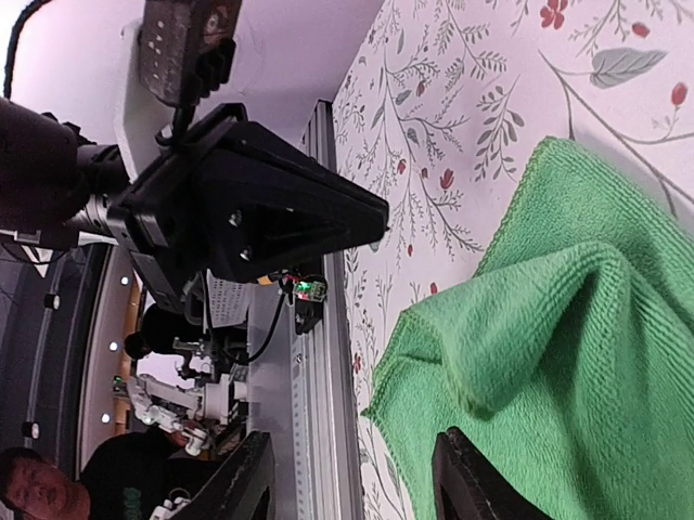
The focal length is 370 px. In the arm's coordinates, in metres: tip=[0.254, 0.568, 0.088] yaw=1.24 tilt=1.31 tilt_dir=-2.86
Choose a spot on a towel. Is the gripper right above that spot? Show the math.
Towel: pixel (557, 356)
Spot straight below the gripper: (498, 431)
Gap right in the image: about 0.036 m
Gap up in the image: about 0.020 m
Image right, in the arm's axes = (cos(yaw), sin(yaw)) = (cos(1.24), sin(1.24)) = (0.325, 0.946)
Image up, in the arm's axes = (-sin(yaw), cos(yaw)) = (-0.946, 0.325)
Move = gap right * image right + gap up * image up = 0.036 * (0.325, 0.946) + 0.020 * (-0.946, 0.325) = (-0.007, 0.041) m
Target = tip + move = (0.254, 0.568) + (-0.007, 0.041) = (0.247, 0.609) m
Distance to move = sqrt((-0.007)^2 + 0.041^2) = 0.042 m
Lined up (within 0.02 m)? 0.042 >= 0.02, so no
